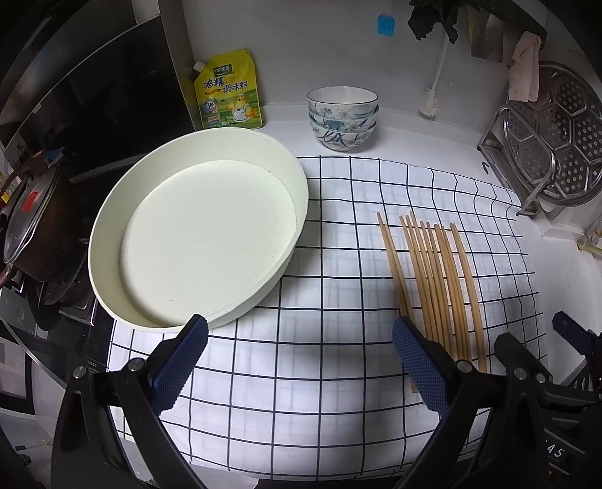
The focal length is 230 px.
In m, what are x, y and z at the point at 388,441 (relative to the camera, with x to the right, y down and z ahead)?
(0.095, 0.205, 0.173)

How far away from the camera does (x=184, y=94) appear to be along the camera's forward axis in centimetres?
30.3

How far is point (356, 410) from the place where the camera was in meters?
0.197

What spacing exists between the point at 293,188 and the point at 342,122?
0.459ft

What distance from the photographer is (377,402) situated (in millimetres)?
200

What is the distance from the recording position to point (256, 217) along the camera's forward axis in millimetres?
285

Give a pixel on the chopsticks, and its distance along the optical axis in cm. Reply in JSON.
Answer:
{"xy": [433, 278], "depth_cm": 26.7}

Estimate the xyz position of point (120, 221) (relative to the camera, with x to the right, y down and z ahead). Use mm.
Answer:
(-273, -46, 268)

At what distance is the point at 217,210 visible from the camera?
11.49 inches

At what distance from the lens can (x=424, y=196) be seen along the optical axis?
33.0 centimetres

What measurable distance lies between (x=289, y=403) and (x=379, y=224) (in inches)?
9.87

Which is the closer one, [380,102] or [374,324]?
[374,324]

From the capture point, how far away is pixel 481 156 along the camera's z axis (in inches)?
16.14

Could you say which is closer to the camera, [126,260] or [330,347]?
[330,347]

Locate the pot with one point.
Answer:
(32,226)

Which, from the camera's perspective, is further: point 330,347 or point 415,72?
point 415,72

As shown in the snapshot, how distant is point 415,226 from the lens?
0.991 feet

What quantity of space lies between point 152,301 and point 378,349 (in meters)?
0.268

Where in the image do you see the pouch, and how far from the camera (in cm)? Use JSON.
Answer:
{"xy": [228, 90], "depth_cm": 35.5}

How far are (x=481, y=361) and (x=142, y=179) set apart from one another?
0.557 m
